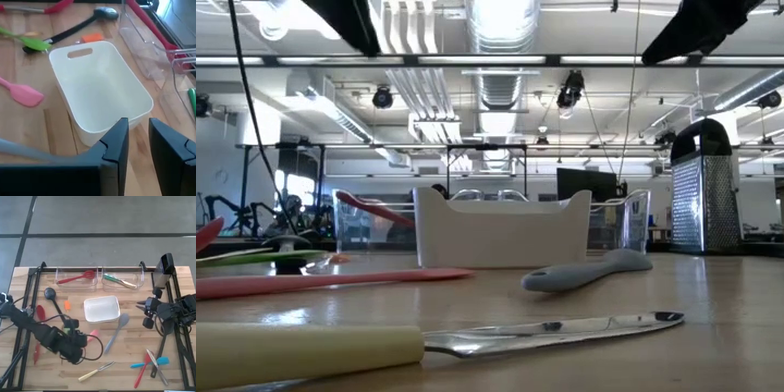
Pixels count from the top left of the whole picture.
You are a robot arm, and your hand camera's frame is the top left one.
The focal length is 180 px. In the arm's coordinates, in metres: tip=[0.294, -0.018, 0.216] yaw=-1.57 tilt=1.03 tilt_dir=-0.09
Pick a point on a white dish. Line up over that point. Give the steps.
White dish: pixel (99, 86)
Spot straight below the gripper: (110, 194)
Error right in the picture ≈ -0.038 m
Error up in the picture ≈ 0.220 m
Picture right, in the arm's axes = (cos(yaw), sin(yaw)) = (cos(-1.57), sin(-1.57)) = (0.001, -1.000)
Picture up, in the arm's axes = (-sin(yaw), cos(yaw)) = (1.000, 0.001)
Move = error right × picture right + error up × picture up = -0.038 × (0.001, -1.000) + 0.220 × (1.000, 0.001) = (0.220, 0.038) m
Goal = tip + move = (0.294, -0.018) + (0.220, 0.038) = (0.514, 0.020) m
Distance to move = √(0.220² + 0.038²) = 0.223 m
Lined up before the move (within 0.02 m)? 0.223 ≥ 0.02, so no
